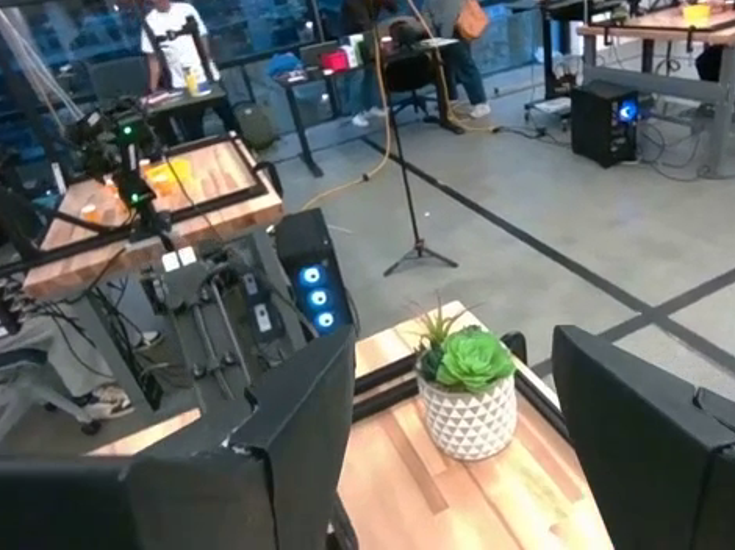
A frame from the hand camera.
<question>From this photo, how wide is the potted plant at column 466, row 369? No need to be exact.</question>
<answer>12 cm</answer>
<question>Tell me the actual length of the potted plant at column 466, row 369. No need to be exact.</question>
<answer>18 cm</answer>
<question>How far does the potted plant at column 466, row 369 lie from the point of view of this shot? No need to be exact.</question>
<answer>65 cm</answer>
